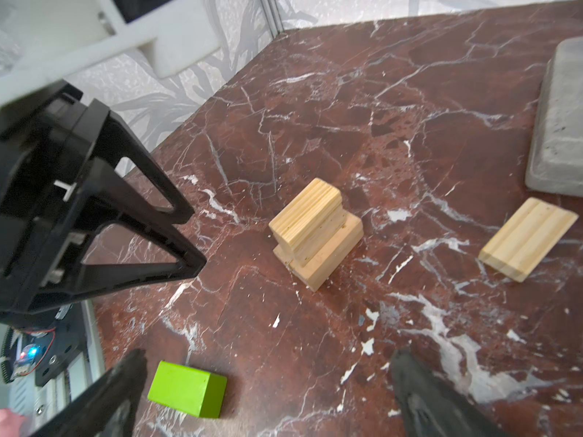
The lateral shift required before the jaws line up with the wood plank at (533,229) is 20.4 centimetres to the right.
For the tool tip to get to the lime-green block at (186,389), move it 6.6 centimetres to the left, 12.8 centimetres down and 6.6 centimetres forward.
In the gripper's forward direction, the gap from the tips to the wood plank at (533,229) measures 9.8 centimetres.
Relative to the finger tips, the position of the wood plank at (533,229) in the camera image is higher.
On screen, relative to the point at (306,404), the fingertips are higher.
